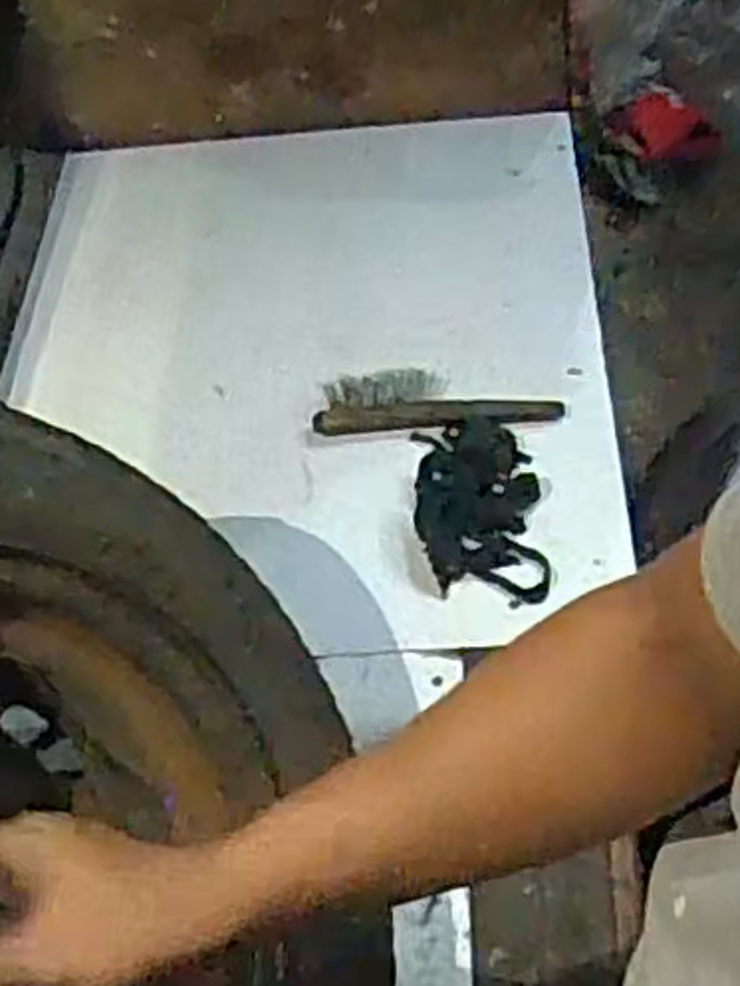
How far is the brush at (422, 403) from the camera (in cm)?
96.9
